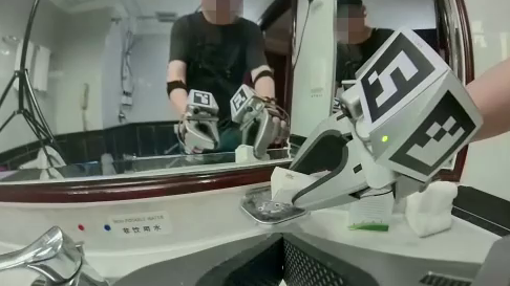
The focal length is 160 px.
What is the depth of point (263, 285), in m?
0.080
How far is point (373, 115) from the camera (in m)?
0.094
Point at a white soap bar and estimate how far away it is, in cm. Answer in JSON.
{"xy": [287, 182], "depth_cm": 18.8}
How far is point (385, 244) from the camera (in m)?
0.249
